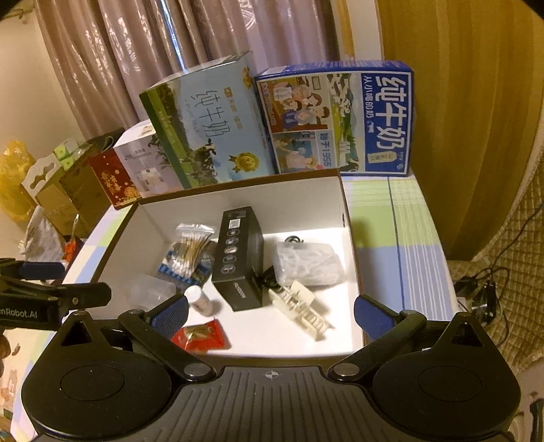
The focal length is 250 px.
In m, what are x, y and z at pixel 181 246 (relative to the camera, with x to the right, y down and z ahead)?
(-0.142, 0.018, 0.386)

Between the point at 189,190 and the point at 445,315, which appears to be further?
the point at 189,190

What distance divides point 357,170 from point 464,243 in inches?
22.33

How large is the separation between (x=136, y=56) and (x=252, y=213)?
140.2 centimetres

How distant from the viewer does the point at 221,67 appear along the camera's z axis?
0.338 m

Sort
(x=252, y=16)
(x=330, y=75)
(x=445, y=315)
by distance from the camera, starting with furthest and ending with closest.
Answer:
(x=252, y=16) → (x=330, y=75) → (x=445, y=315)

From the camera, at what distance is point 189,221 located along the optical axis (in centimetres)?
42.2

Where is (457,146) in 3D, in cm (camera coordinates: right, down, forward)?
(45.9, -21.9, 47.6)

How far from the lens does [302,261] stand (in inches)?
12.98

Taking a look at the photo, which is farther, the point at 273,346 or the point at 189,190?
the point at 189,190

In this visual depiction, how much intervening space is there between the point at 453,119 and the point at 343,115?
29.7 cm

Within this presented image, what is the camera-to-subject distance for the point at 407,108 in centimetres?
35.9

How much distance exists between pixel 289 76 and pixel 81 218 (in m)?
1.159

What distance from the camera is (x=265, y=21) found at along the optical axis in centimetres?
89.9

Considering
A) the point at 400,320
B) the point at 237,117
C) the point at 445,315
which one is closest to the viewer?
the point at 400,320

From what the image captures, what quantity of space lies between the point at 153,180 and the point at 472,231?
0.959 meters

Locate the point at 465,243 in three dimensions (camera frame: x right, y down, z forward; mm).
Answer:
(678, 29, 698)

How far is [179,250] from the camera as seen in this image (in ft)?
1.253

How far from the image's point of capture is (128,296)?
0.352 m

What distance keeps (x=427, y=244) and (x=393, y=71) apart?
28.8 cm

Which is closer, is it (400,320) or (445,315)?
(400,320)

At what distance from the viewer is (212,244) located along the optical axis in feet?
1.354

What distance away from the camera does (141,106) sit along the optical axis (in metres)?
1.264
